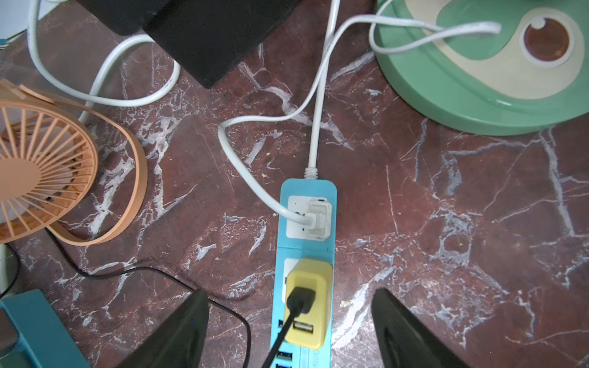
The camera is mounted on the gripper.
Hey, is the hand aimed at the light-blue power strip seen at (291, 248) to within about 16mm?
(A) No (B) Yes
A
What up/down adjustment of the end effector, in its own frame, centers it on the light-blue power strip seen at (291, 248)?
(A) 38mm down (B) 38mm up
A
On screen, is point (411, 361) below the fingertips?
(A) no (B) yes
B
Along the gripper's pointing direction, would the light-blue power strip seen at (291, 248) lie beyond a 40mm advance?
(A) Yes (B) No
A
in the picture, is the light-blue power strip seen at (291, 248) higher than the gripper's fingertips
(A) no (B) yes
B
